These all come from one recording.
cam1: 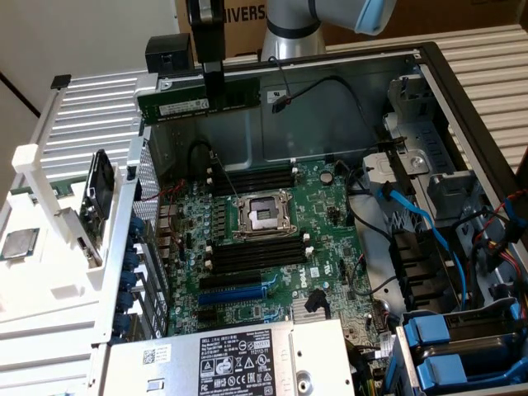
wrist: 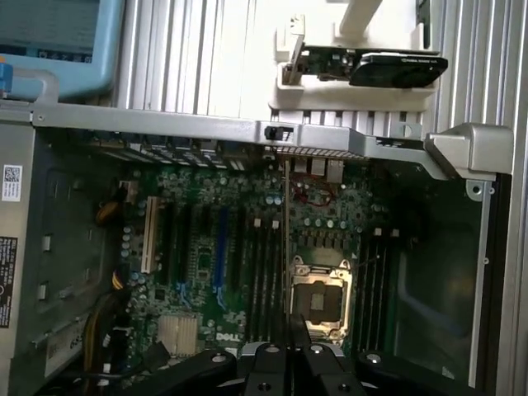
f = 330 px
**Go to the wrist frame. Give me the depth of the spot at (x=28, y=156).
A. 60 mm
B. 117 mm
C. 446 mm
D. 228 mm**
D. 228 mm

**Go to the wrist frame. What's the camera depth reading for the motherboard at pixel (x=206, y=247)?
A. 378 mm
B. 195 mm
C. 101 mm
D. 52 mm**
A. 378 mm

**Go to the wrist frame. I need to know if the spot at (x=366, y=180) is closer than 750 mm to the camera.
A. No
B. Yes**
B. Yes

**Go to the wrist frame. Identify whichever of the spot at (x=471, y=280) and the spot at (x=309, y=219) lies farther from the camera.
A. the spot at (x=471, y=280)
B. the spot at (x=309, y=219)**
B. the spot at (x=309, y=219)

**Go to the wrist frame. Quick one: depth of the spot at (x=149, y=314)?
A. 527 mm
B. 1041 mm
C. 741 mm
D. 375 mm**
D. 375 mm

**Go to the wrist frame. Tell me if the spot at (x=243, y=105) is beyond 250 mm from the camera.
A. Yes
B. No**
A. Yes

